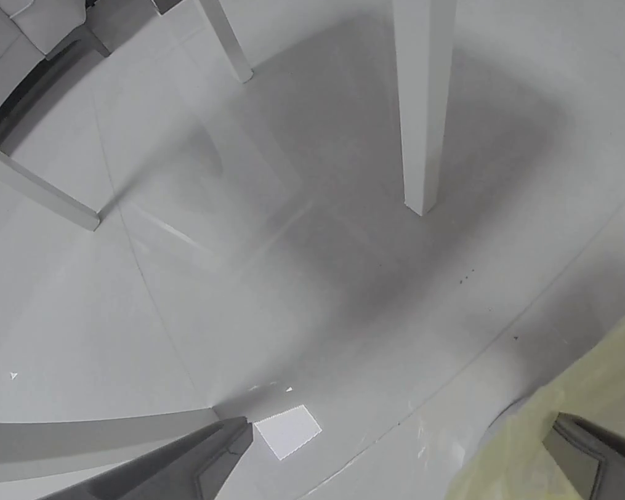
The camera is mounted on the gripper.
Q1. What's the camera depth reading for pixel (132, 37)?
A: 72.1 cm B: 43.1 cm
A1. A

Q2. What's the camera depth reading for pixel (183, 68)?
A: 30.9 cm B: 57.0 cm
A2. B

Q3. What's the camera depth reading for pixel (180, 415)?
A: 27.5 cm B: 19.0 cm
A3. A

